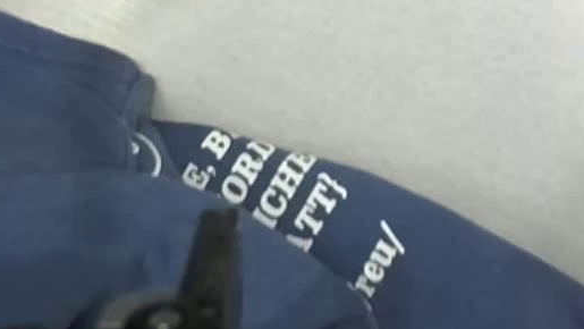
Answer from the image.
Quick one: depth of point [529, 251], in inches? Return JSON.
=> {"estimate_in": 13.0}
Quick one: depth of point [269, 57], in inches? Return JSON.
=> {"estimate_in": 13.0}
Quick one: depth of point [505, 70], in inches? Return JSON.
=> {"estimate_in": 12.9}
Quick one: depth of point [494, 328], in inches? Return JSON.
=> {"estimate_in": 11.7}
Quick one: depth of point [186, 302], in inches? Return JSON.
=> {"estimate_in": 4.8}
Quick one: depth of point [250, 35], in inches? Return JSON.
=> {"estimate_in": 13.0}
